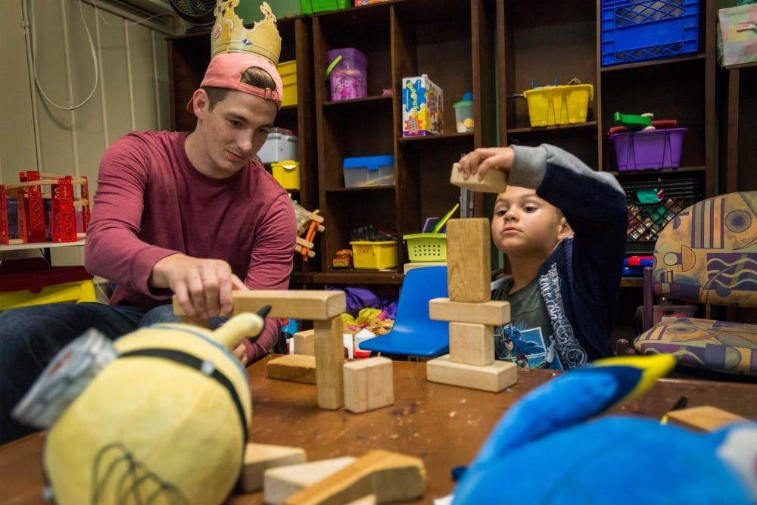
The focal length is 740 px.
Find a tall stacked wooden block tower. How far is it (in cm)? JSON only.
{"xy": [471, 302], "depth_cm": 122.3}
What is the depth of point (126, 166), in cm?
160.1
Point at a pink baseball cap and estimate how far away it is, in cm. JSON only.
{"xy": [234, 72], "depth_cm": 161.0}
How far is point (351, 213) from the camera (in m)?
3.129
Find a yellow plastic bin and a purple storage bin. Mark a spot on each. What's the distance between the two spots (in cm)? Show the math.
Yellow plastic bin: at (559, 104), depth ≈ 252.0 cm
Purple storage bin: at (648, 148), depth ≈ 243.1 cm
Offset in the image plane ≈ 31.6 cm
Depth offset = 252.0 - 243.1 = 8.9 cm
Distance = sqrt(offset in the image plane^2 + depth offset^2) = sqrt(31.6^2 + 8.9^2) = 32.8 cm
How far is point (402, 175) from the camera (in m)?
2.804
